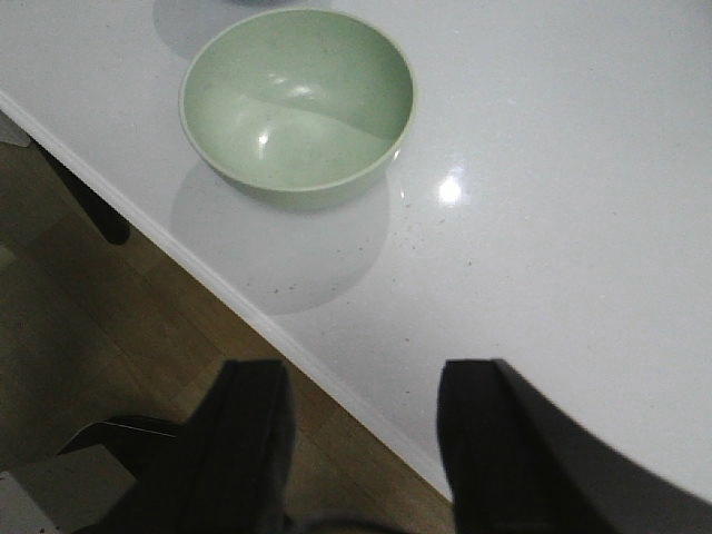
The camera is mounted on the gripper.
Tell me the distance from the camera to the spot at [145, 228]. Use millimetres. Tell me briefly.
I'd estimate 345 mm.

Tell me the distance from the camera to the green bowl at [298, 102]. Use millimetres. Tell me briefly.
I'd estimate 368 mm.

Tell me the distance from the camera to the spot at [30, 491]. Use millimetres. Tell me briefly.
I'd estimate 642 mm.

Tell me the distance from the camera to the spot at [551, 162]. Use millimetres. Tell me briefly.
I'd estimate 366 mm.

Tell me the distance from the camera to the spot at [496, 366]. Use millimetres. Tell me briefly.
I'd estimate 105 mm.

Tell me the distance from the camera to the spot at [490, 48]. Use millimetres. Tell me briefly.
I'd estimate 412 mm.

Let me know the depth of the spot at [624, 215]. Use millimetres. Tell me briefly.
349 mm, roughly.

